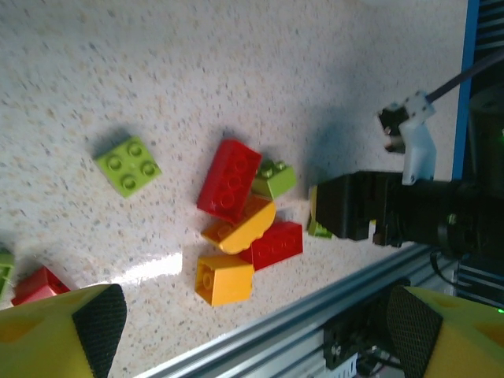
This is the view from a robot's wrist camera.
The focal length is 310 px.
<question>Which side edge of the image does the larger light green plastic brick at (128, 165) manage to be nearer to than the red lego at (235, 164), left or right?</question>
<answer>left</answer>
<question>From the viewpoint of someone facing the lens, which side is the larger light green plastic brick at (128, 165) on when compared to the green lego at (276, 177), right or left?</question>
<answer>right</answer>
